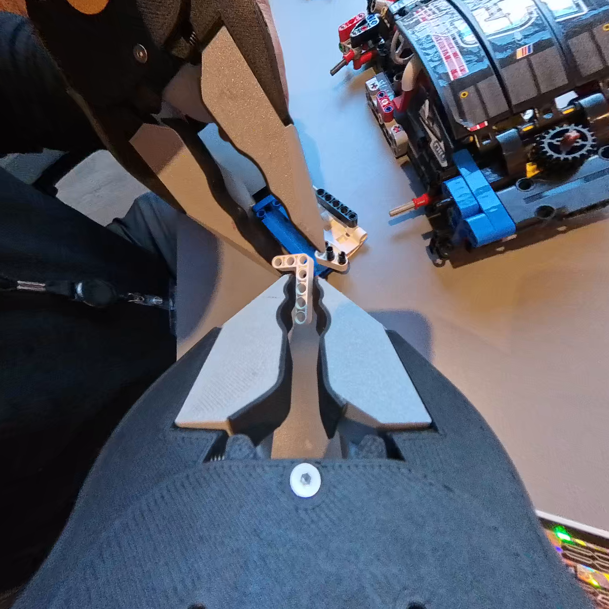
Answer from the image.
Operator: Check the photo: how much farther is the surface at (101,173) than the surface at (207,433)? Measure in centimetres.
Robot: 151.1 cm.
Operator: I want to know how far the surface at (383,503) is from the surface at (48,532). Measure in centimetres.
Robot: 34.8 cm.
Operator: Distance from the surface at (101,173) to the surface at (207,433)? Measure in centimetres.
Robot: 211.8 cm.
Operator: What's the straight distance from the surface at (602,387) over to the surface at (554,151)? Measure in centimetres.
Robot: 11.5 cm.
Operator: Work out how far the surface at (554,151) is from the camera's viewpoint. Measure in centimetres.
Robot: 11.2 cm.
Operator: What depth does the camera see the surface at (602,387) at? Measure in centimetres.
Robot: 12.6 cm.
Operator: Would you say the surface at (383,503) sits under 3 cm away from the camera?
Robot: No.
